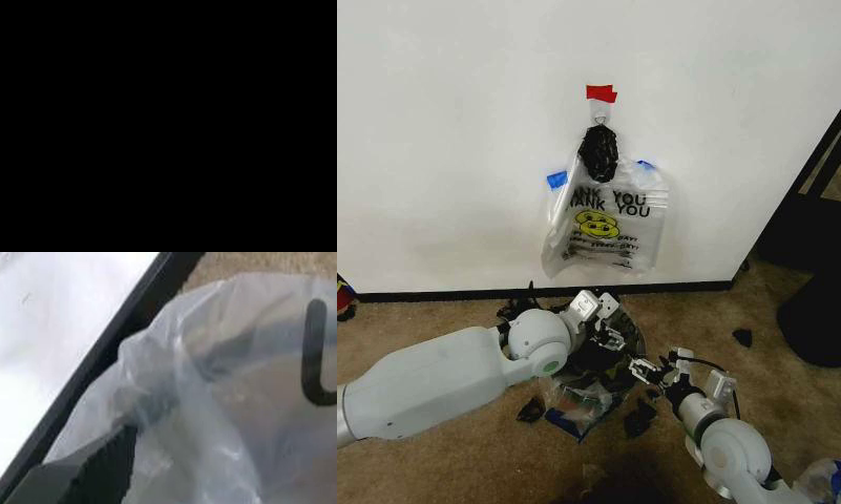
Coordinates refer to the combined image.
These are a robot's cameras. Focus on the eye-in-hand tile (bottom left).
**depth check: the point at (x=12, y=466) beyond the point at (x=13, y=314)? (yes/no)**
yes

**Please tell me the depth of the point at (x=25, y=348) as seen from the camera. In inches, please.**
15

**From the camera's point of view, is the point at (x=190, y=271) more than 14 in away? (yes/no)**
yes

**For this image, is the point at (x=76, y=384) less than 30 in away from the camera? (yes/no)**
yes

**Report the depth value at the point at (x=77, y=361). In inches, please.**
16

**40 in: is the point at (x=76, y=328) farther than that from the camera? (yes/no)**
no

